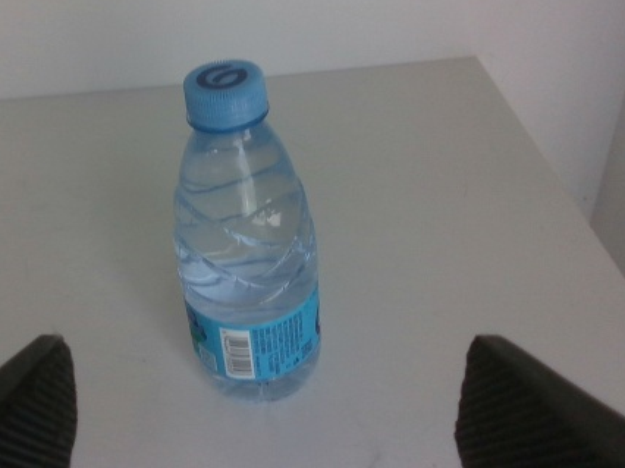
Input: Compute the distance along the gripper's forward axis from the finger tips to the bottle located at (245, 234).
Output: About 14 centimetres.
